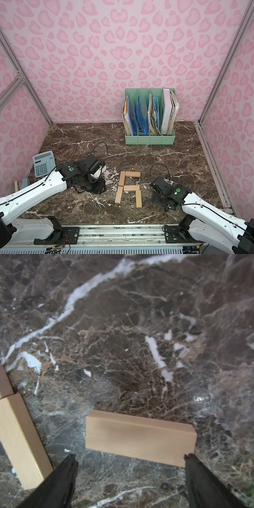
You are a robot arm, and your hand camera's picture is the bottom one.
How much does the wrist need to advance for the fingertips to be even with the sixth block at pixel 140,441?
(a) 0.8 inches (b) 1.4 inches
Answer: a
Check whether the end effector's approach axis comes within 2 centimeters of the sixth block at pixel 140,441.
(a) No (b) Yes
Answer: b
